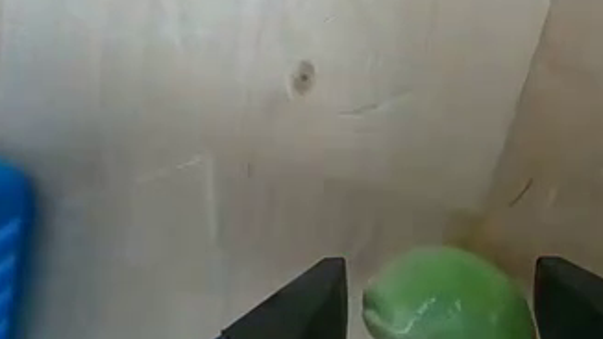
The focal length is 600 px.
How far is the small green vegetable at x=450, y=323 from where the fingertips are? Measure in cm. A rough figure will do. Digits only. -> 2
